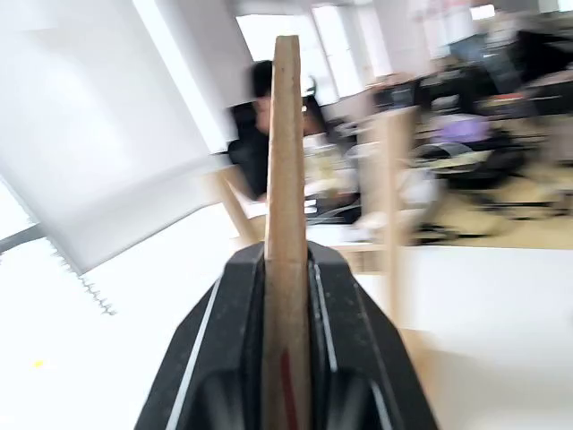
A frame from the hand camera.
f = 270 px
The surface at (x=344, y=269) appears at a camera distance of 7.1 cm.
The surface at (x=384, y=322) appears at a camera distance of 6.1 cm.
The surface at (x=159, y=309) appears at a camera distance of 53.2 cm.
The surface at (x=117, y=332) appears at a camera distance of 51.1 cm.
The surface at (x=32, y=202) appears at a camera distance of 126.4 cm.
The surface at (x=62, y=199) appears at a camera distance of 135.9 cm.
